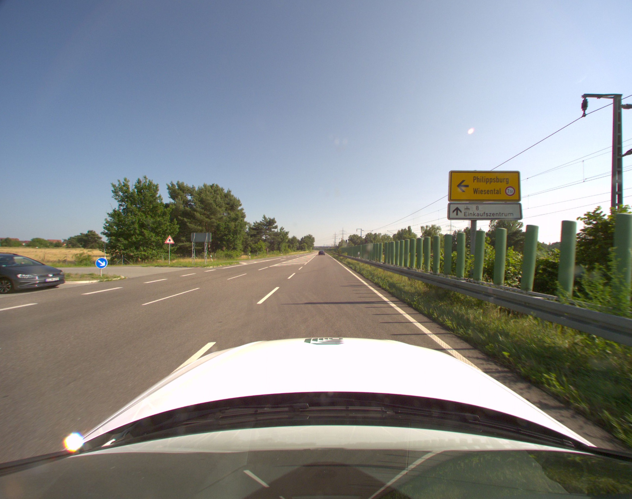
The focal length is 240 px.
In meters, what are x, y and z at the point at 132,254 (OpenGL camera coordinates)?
(-23.10, -0.79, -29.00)

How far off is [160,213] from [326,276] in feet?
93.8

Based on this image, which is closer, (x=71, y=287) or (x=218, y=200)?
(x=71, y=287)

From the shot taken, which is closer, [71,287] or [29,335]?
[29,335]

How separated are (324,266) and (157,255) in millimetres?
24113

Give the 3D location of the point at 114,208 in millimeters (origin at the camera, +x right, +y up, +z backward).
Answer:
(-25902, 4866, -29809)

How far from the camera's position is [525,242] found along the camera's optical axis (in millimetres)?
4372

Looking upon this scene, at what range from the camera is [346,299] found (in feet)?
23.8

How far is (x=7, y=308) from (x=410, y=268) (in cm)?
1309

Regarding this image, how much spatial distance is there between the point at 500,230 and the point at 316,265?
767 inches

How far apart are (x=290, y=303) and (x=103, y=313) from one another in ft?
15.4

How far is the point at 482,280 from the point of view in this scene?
5.55 meters

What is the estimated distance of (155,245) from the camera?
31.4m

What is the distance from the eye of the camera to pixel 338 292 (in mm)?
8469

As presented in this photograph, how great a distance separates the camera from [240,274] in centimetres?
1563

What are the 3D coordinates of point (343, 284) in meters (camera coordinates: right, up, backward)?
(1.03, -1.59, -10.35)

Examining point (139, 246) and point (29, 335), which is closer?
point (29, 335)

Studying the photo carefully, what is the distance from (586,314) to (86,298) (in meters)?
12.7

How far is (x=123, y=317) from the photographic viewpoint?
5.65 metres

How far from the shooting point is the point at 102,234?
2961cm

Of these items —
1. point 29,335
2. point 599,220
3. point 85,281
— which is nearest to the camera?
point 29,335

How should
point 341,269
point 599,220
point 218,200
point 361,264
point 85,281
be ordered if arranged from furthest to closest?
1. point 218,200
2. point 361,264
3. point 341,269
4. point 85,281
5. point 599,220

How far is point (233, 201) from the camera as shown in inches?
2077
